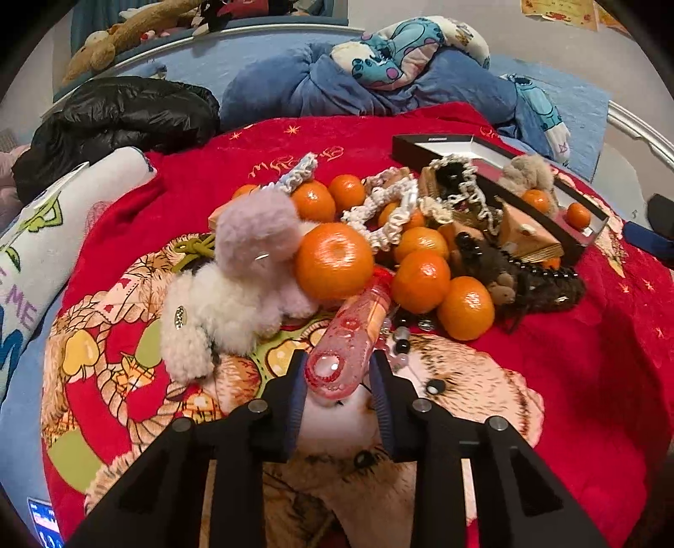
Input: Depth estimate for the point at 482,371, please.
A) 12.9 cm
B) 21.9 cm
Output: A
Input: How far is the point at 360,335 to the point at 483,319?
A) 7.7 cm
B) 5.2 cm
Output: A
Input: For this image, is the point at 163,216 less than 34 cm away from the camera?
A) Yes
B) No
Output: A
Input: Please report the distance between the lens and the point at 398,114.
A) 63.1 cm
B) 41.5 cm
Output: A
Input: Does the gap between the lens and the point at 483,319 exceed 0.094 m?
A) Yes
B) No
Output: A
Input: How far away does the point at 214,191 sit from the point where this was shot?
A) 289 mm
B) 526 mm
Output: A
